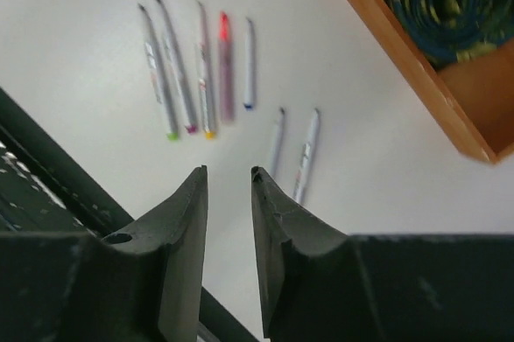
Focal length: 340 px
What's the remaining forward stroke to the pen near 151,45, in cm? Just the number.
19.1

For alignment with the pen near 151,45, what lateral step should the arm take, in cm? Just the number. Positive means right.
-7.6

